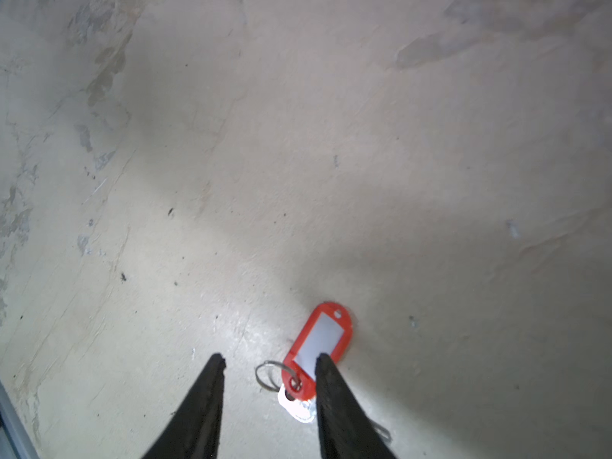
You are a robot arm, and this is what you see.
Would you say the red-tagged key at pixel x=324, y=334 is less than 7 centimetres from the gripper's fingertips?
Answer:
yes
